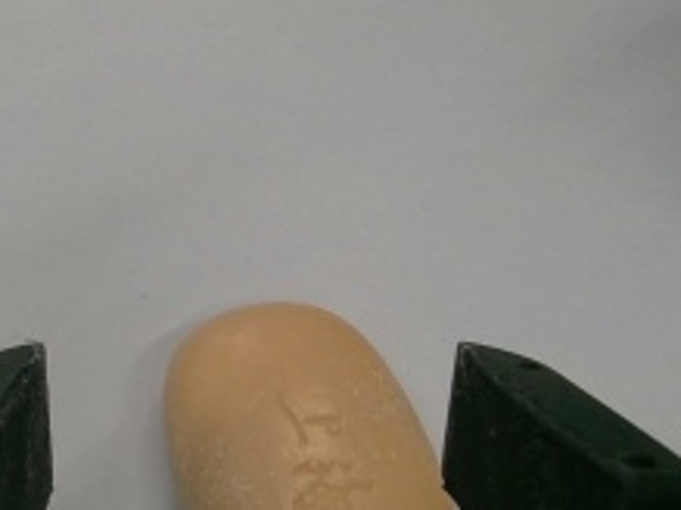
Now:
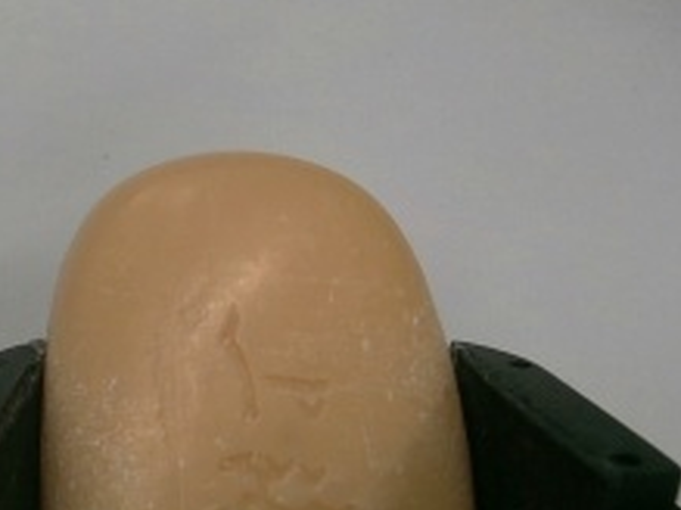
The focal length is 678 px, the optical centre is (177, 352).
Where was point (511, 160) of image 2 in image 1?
[535, 324]
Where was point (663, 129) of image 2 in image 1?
[680, 302]
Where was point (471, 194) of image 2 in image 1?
hidden
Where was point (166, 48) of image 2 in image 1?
[208, 197]
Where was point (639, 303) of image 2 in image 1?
hidden
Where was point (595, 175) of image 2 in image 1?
[616, 344]
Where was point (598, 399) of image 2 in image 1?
out of view
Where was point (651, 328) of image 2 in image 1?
hidden
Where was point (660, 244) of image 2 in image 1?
out of view
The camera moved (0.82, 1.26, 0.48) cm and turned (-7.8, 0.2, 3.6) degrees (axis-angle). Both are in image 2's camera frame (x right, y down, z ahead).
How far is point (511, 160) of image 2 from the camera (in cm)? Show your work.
In image 1: (535, 324)
Lens distortion: small
With the camera's turn undone = (535, 324) rotated by (7.8, -0.2, -3.6) degrees = (533, 208)
Shift in y = 208 - 160 = 48 px
Pixels from centre = 208 - 352 = -144 px
Depth = (focal length * move down - pixels from centre * move ahead) / shift = (678 * 1.26 - (-144) * 0.48) / 48 = (854.28 - (-69.12)) / 48 = 923.4 / 48 = 19.2 cm
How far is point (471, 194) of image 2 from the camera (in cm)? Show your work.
In image 1: hidden, so can't triangulate
Depth by eye: about 18.0 cm
